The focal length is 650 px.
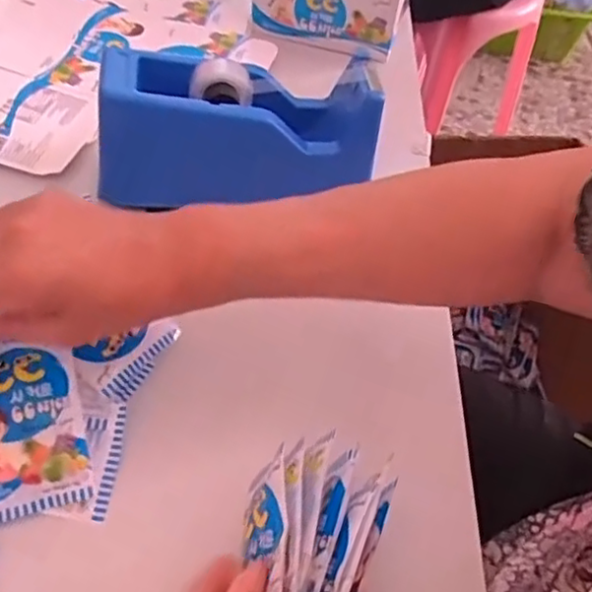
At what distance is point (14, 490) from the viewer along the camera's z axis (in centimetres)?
33.7

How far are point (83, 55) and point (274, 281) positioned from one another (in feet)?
1.183

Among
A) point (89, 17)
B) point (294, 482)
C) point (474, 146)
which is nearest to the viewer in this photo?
point (294, 482)

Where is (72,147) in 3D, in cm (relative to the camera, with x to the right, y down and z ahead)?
(-17.8, -11.8, 50.3)

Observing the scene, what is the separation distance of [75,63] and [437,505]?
470mm

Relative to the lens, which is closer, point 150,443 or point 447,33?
point 150,443

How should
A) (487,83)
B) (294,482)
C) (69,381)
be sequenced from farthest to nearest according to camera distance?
1. (487,83)
2. (69,381)
3. (294,482)

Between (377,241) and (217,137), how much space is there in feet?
0.529

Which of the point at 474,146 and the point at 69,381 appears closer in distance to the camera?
the point at 69,381

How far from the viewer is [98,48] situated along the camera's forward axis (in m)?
0.587

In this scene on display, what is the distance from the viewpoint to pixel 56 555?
0.348 meters

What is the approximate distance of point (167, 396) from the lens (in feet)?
1.306

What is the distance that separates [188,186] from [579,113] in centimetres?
163.4

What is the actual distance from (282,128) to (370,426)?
209 millimetres

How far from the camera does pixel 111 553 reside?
368 millimetres

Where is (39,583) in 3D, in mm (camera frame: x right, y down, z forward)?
(-135, 151, 338)

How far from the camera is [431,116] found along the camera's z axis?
140.0cm

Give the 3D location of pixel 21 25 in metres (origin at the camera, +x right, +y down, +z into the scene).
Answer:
(-0.259, -0.255, 0.588)

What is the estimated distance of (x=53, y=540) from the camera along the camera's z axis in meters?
0.348

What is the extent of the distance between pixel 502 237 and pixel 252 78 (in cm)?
22.7

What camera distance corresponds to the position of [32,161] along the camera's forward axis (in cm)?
49.0

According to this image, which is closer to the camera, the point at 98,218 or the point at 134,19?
the point at 98,218

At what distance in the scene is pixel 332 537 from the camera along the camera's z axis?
296 mm
